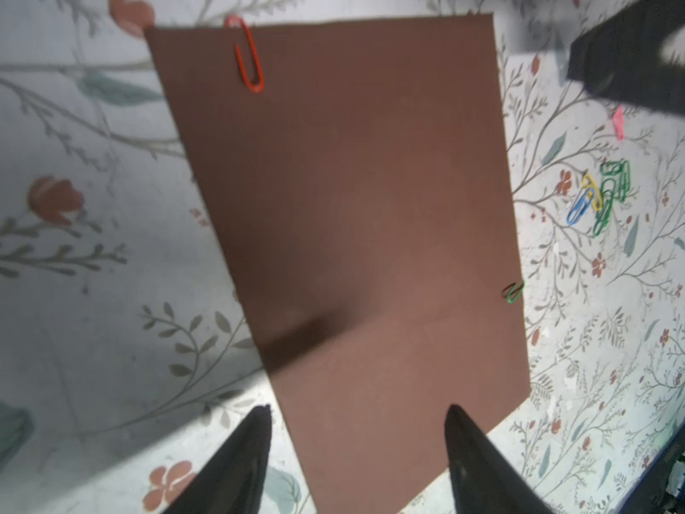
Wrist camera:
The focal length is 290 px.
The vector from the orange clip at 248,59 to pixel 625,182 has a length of 11 inches.
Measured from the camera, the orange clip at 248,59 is 4 inches away.
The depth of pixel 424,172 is 5 inches.
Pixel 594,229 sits 8 inches from the camera.
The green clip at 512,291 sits 7 inches from the camera.
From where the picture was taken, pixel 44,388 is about 3 inches away.
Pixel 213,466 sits 3 inches from the camera.
